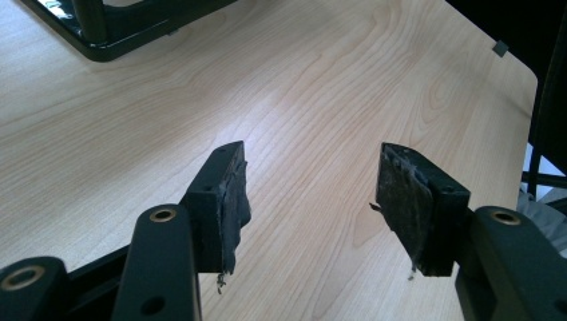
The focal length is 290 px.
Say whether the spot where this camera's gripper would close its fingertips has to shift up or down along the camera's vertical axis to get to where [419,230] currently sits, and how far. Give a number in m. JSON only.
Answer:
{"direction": "down", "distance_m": 0.017}

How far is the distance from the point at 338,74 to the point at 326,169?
116mm

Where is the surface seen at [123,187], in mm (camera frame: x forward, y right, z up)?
(176, -97, -17)

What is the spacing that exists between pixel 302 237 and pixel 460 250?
13.6 centimetres

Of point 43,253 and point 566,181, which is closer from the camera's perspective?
point 43,253

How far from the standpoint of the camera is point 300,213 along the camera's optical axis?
209 millimetres

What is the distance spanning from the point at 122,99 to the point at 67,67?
43 mm

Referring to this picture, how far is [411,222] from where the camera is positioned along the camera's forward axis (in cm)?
8.2

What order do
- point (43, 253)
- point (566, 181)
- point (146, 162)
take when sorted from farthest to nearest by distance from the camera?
point (566, 181)
point (146, 162)
point (43, 253)

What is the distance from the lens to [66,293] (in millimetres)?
57

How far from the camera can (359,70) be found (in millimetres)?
313

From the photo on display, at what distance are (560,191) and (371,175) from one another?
1.548 meters

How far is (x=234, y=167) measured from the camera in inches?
3.61

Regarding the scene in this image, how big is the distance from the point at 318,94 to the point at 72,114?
0.193 meters

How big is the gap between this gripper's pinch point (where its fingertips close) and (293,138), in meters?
0.128

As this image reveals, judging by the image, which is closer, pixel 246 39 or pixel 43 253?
pixel 43 253

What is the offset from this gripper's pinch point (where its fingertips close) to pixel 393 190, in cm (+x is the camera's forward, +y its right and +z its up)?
(-1.8, 2.6, -0.8)

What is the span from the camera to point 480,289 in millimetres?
64

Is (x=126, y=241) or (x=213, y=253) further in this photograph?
(x=126, y=241)

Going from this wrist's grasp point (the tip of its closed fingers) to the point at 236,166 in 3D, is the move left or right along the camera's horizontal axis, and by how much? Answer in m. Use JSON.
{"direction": "left", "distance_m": 0.025}

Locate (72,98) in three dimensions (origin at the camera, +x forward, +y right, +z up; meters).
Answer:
(0.191, -0.140, 0.041)

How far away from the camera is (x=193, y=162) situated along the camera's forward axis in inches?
7.84

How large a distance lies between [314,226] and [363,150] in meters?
0.090

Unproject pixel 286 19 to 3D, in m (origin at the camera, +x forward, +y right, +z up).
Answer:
(0.311, 0.003, 0.152)

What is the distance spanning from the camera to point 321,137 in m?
0.250

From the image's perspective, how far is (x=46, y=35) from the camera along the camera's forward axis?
8.09 inches

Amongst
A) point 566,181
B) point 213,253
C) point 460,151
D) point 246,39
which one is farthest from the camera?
point 566,181
